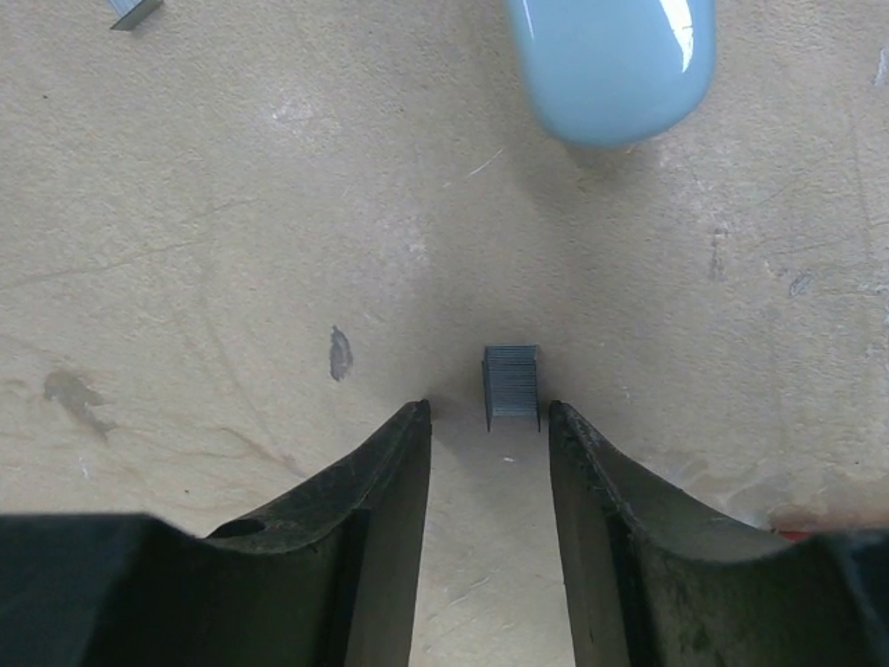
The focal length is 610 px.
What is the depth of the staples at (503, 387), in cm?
14.7
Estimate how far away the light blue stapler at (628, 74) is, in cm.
8.4
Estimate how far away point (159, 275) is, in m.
0.144
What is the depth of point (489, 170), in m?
0.127
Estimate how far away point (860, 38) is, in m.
0.110
